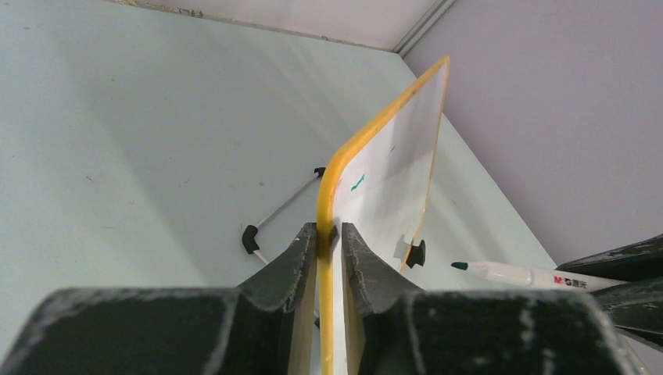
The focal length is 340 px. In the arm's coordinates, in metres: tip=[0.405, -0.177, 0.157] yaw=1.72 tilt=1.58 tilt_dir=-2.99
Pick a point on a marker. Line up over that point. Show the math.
Marker: at (525, 276)
Spot straight below the gripper: (330, 230)
Gap right in the picture ≈ 0.078 m
Gap up in the picture ≈ -0.017 m
Picture right, in the arm's axes = (cos(yaw), sin(yaw)) = (cos(1.72), sin(1.72)) = (-0.149, 0.989)
Picture up, in the arm's axes = (-sin(yaw), cos(yaw)) = (-0.989, -0.149)
Move = gap right × picture right + gap up × picture up = 0.078 × (-0.149, 0.989) + (-0.017) × (-0.989, -0.149) = (0.005, 0.080) m
New position = tip + move = (0.405, -0.177) + (0.005, 0.080) = (0.410, -0.097) m
Length of the move = √(0.005² + 0.080²) = 0.080 m
Lined up to begin with (within 0.02 m)? 0.080 ≥ 0.02, so no
